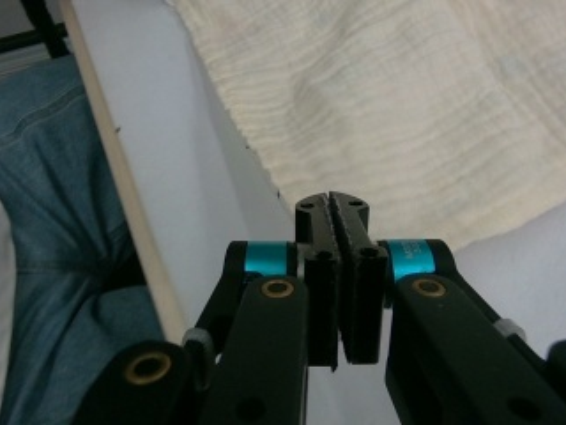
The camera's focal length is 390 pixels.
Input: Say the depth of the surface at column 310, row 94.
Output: Estimated at 218mm.
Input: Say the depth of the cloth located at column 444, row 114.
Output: Estimated at 205mm.
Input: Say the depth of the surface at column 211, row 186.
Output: Estimated at 190mm.
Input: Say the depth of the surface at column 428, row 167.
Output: Estimated at 188mm.
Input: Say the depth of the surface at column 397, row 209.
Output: Estimated at 177mm.
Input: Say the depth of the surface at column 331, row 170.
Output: Estimated at 190mm.
